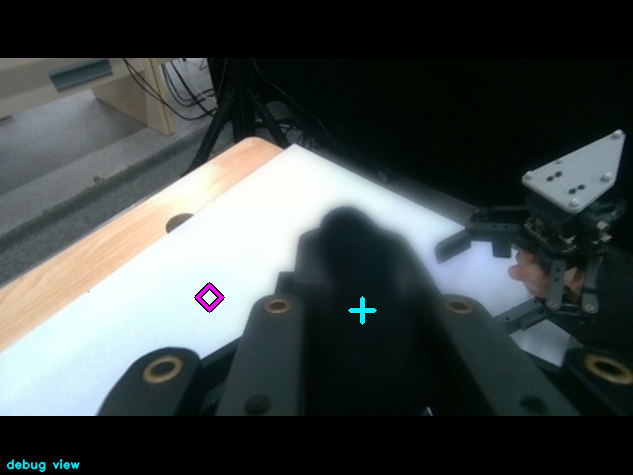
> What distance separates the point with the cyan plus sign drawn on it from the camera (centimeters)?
7.4 centimetres.
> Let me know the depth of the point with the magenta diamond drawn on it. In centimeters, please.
38.4 centimetres.
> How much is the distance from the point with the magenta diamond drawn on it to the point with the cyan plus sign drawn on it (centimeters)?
34.4 centimetres.
